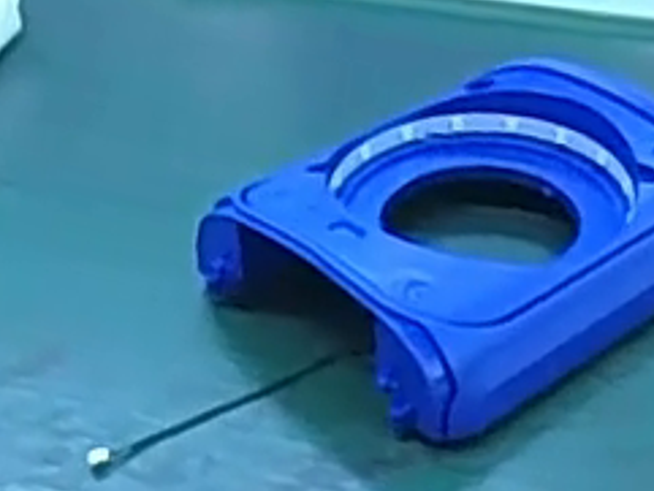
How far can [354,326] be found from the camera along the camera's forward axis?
0.67 metres

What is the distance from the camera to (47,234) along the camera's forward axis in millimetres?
768

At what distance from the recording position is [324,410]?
64.5 centimetres

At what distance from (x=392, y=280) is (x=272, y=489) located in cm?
9.7

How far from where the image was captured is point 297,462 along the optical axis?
0.61 m

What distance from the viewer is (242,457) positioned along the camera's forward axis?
0.62 m

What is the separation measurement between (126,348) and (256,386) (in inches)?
2.65

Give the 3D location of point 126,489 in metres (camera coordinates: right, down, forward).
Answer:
(-0.079, 0.097, 0.607)

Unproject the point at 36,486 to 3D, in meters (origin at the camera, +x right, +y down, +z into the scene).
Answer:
(-0.114, 0.095, 0.607)

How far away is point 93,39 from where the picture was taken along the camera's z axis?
2.885ft

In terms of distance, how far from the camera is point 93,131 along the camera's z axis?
832 mm

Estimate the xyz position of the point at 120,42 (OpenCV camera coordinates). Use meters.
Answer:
(-0.117, -0.117, 0.878)

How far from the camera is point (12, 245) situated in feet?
2.49

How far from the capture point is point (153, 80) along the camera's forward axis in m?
0.86
